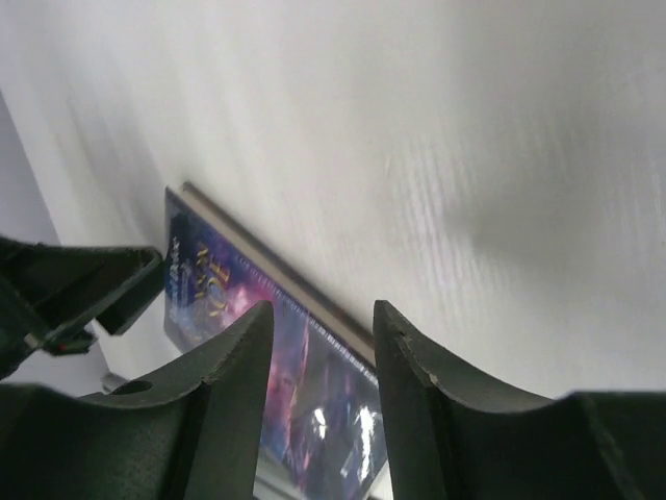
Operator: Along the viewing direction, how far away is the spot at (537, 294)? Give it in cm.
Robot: 14.9 centimetres
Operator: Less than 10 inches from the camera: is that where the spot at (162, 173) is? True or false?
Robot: false
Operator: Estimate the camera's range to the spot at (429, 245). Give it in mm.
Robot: 174 millimetres
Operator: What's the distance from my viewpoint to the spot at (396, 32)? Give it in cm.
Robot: 15.5 centimetres
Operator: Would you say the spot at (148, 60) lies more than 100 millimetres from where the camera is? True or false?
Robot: true
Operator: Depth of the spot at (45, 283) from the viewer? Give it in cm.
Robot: 27.1 centimetres
